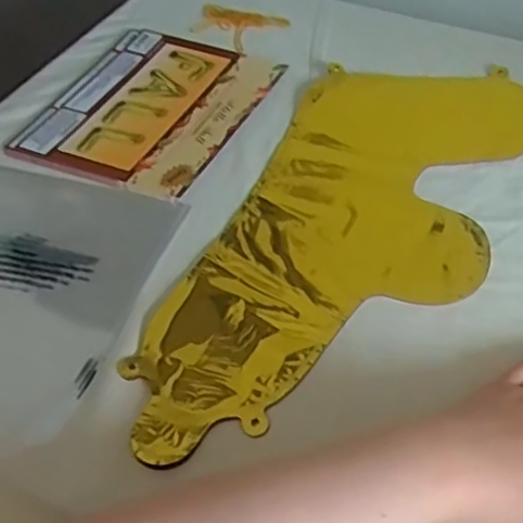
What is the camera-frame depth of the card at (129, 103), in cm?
62.7
